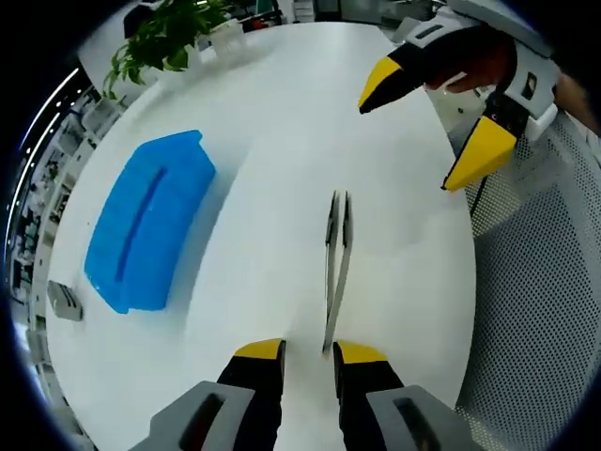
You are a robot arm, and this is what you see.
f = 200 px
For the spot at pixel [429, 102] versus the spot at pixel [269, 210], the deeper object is the spot at pixel [429, 102].
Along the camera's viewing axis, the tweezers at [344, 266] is 5.5 inches out.
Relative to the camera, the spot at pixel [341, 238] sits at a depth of 5.8 inches.
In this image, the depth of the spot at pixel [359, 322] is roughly 5.0 inches.
